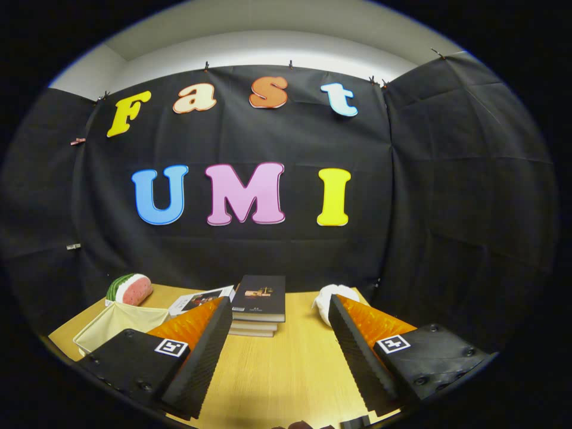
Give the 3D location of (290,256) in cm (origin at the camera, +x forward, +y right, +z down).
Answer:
(93.0, 2.2, 23.4)

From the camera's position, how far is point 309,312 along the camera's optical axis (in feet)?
2.065

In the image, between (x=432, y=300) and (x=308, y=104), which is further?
(x=308, y=104)

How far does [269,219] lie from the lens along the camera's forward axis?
90.2 cm

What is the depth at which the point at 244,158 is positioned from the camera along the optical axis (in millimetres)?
862

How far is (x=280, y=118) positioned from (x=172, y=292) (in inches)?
43.01

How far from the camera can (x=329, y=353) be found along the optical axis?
1.329 ft

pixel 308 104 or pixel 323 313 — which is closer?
pixel 323 313

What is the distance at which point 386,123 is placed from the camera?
916mm

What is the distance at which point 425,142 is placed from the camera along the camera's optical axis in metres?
0.724

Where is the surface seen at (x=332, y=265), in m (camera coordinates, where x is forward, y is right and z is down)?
(0.965, 0.245, 0.302)

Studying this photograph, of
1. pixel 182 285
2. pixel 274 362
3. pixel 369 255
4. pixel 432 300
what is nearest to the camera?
pixel 274 362

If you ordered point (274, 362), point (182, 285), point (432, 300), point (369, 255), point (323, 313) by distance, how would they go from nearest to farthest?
point (274, 362) < point (323, 313) < point (432, 300) < point (182, 285) < point (369, 255)

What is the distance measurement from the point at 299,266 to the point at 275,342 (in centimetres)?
50.5

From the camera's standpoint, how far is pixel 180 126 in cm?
80.0

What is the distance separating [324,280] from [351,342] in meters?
0.956

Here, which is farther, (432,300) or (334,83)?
(334,83)

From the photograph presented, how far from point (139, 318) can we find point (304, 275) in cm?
78.5

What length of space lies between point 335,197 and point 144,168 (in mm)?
997

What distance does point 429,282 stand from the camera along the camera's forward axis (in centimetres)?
69.1

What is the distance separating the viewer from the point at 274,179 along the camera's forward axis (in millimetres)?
887

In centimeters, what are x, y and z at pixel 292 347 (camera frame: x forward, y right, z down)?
(44.1, 2.3, 44.1)

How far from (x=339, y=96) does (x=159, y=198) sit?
3.772 feet
